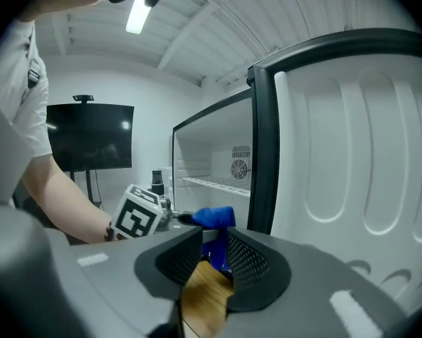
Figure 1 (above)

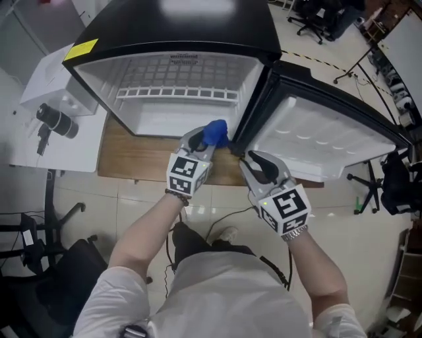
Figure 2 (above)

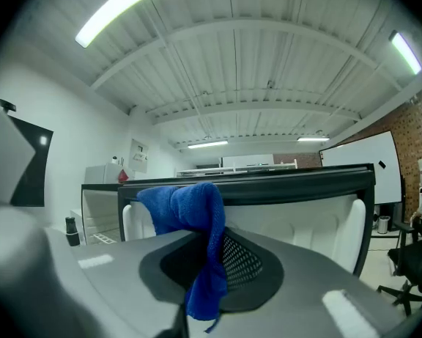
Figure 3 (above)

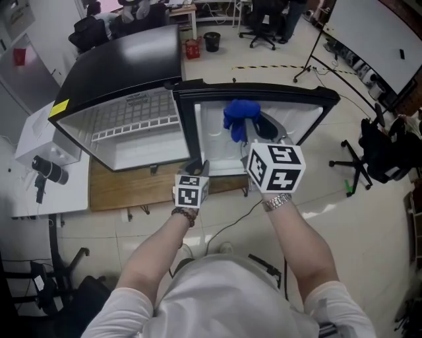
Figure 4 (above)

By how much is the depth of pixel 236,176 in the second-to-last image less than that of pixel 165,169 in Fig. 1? 73.9 cm
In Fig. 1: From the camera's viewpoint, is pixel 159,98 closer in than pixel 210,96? Yes
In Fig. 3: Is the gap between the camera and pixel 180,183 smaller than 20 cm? Yes
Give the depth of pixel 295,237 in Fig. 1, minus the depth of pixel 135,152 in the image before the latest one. -184.4 cm
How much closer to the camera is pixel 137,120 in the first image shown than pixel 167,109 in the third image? 78.9 cm
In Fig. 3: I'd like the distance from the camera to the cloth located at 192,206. Approx. 8.9 cm
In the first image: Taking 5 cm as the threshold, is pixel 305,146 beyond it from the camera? Yes
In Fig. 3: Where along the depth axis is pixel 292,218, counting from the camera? Approx. 8.9 cm
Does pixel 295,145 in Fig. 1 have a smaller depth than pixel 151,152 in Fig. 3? Yes
